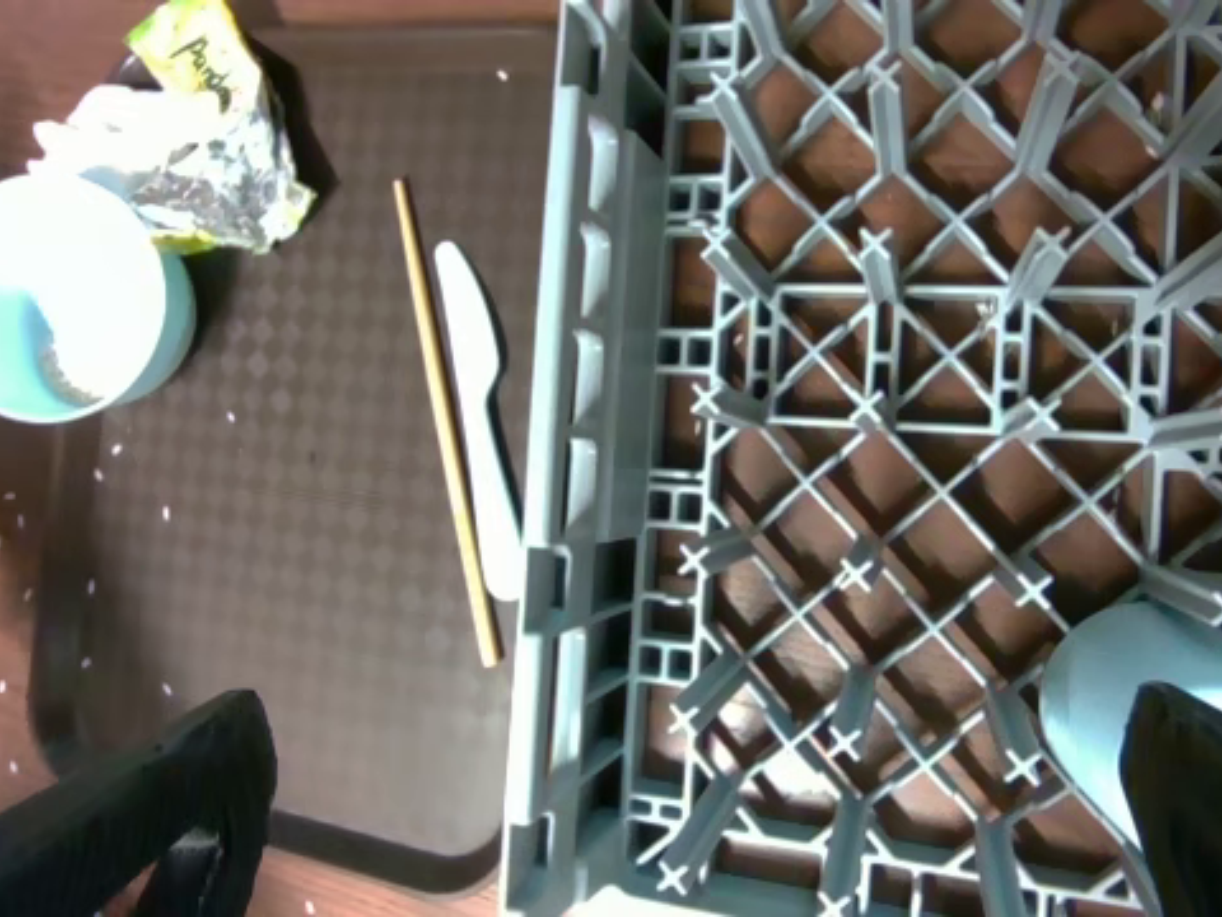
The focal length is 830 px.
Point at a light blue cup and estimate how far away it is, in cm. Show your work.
Location: (57, 301)
Opposite edges: (15, 180), (92, 412)
Size in the image = √((92 - 15)² + (412 - 180)²) = 244 px
Real size ≈ 11.6 cm
Distance from the camera = focal length × real size / size in the image = 830 × 11.6 / 244 = 39.5 cm
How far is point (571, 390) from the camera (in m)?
0.29
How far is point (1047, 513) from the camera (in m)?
0.33
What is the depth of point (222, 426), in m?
0.43
